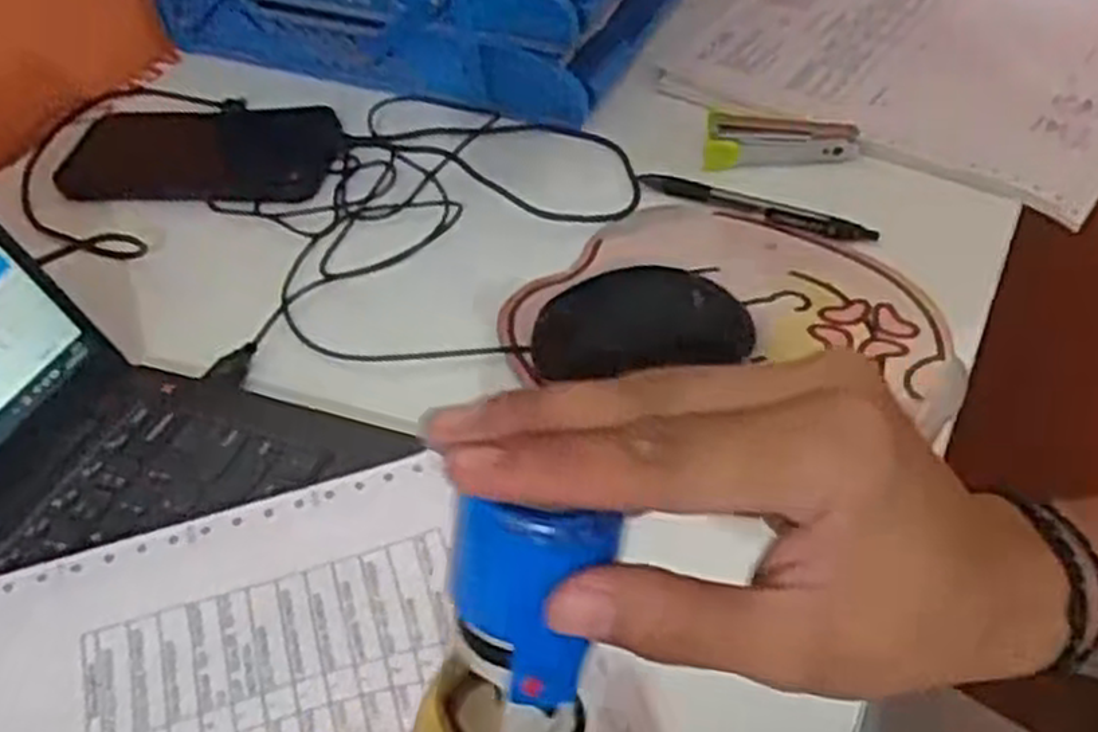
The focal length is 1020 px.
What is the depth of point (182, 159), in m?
0.64
